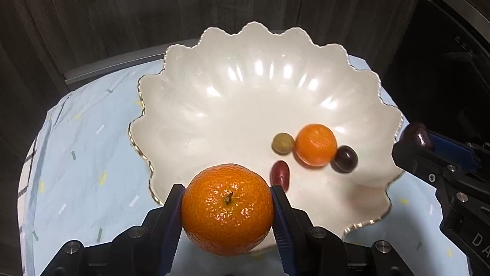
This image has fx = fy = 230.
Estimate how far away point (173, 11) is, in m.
0.40
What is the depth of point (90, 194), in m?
0.21
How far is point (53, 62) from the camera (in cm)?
38.9
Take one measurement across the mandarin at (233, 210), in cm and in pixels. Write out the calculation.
True size ≈ 4.3 cm
Edge pixels: (181, 210), (273, 210)
Size in pixels = 273 − 181 = 92 px
